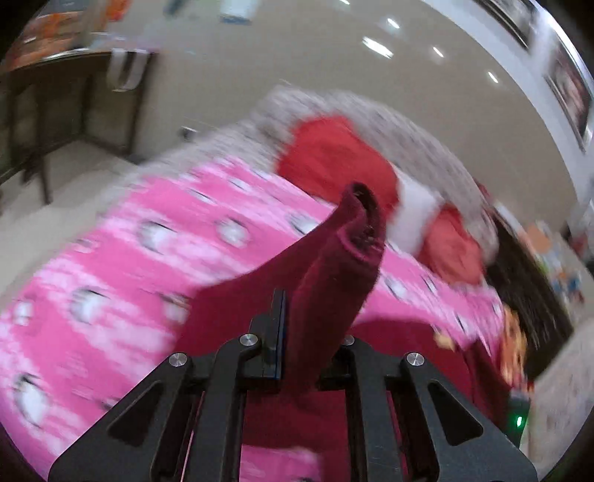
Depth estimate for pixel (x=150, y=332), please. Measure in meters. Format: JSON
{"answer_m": 0.182}

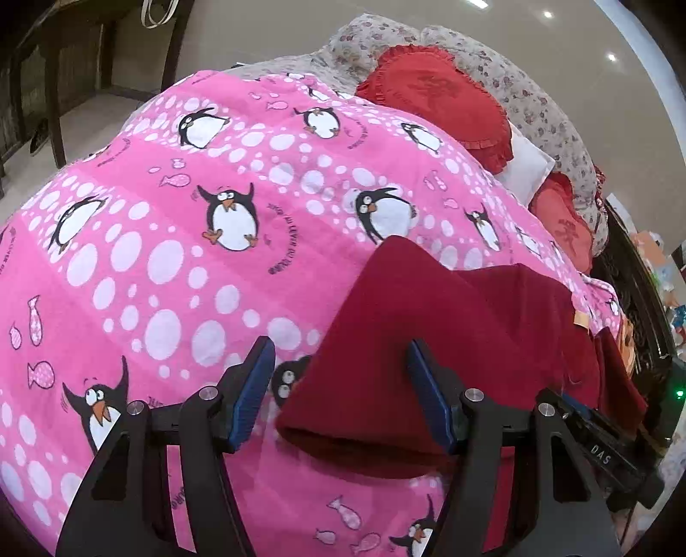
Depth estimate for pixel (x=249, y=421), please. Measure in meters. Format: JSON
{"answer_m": 0.076}

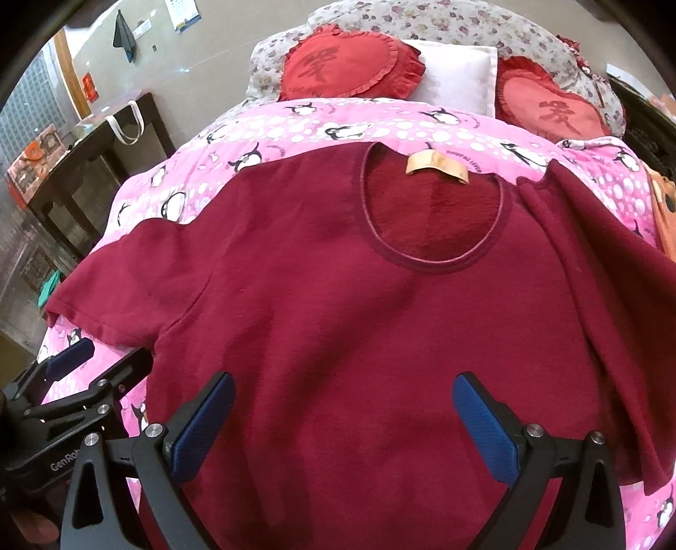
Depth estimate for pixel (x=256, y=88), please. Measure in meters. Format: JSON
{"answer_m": 0.662}

